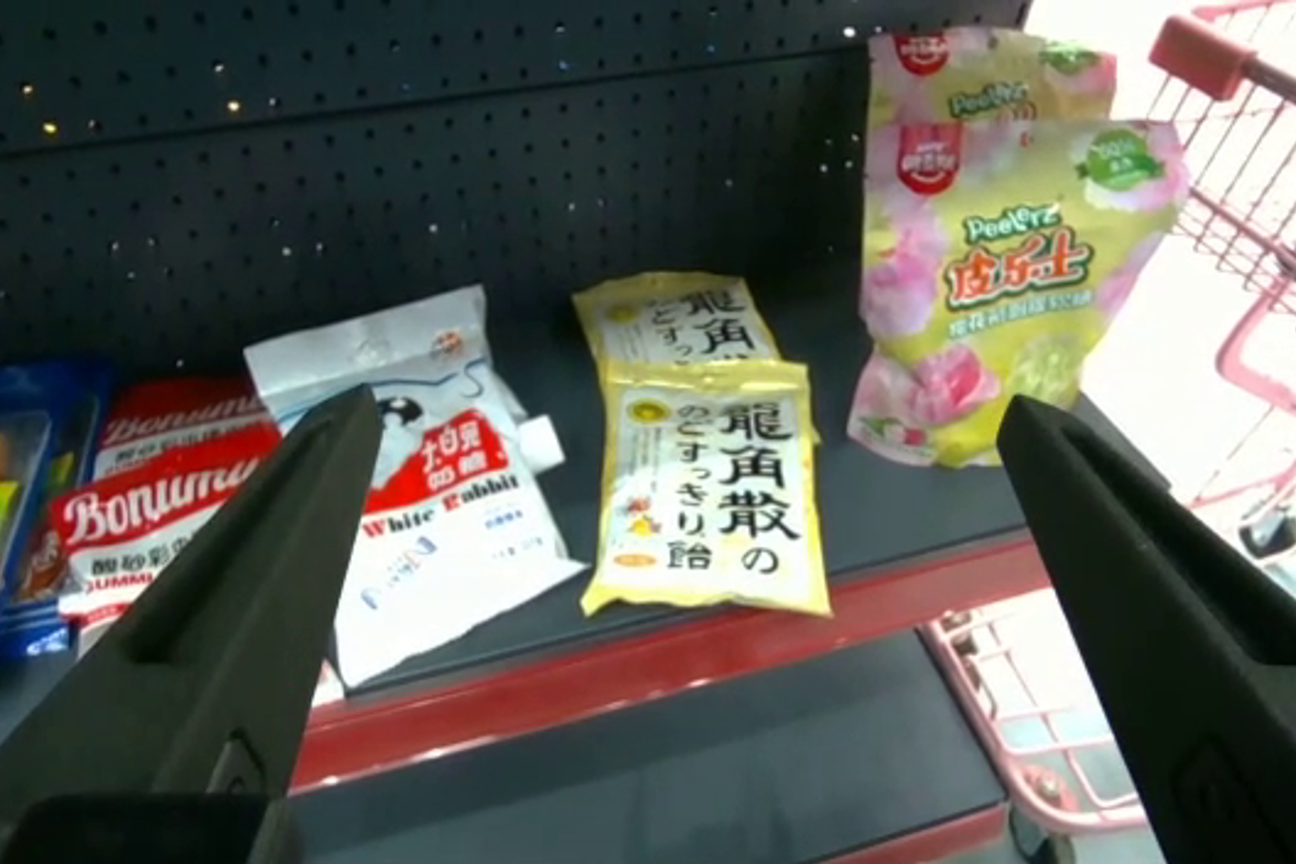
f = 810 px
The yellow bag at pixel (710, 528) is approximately 0.122 meters in width.
